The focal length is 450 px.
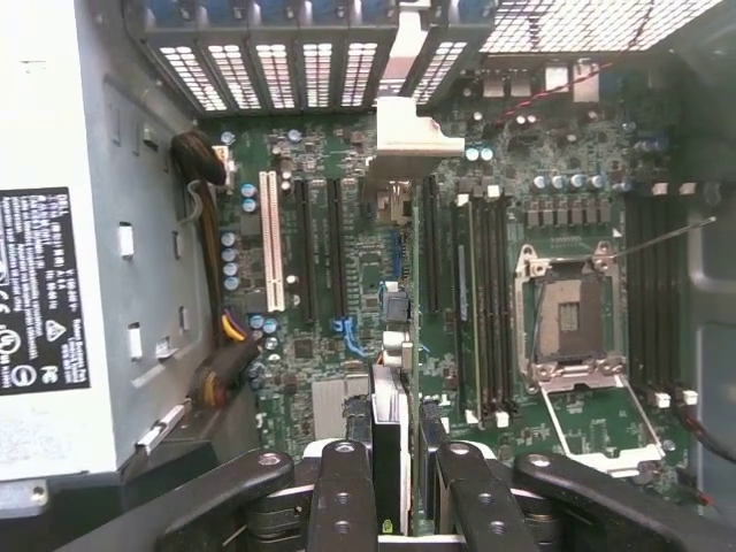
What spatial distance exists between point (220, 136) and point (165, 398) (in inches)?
6.61

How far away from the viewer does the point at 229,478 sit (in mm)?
91

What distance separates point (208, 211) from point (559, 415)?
27.0 centimetres

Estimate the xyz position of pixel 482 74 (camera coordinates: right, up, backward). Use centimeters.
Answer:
(7.2, 12.9, -28.0)

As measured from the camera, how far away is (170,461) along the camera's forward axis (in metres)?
0.16

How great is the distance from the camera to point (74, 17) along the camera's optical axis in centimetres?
14.0

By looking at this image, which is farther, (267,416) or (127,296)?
(267,416)

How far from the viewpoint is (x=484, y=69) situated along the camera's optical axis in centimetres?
27.9

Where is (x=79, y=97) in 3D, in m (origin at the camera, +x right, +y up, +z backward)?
(-0.091, 0.058, -0.141)

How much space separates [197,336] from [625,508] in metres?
0.22

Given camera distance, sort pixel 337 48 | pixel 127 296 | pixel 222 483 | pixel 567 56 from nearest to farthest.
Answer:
1. pixel 222 483
2. pixel 127 296
3. pixel 337 48
4. pixel 567 56

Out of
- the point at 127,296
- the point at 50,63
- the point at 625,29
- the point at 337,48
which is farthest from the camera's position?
the point at 625,29

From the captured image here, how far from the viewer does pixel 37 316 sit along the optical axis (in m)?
0.14

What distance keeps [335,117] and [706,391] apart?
1.037 feet

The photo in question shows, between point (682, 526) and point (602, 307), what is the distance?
0.857 feet

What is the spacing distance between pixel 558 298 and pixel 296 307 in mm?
178

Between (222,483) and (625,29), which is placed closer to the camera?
(222,483)

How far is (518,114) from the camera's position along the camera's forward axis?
0.971ft

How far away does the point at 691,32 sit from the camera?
244mm

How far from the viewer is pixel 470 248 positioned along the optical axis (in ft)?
0.89

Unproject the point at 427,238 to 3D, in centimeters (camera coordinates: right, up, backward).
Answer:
(3.9, 2.8, -29.5)

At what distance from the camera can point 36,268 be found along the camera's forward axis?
0.461 ft
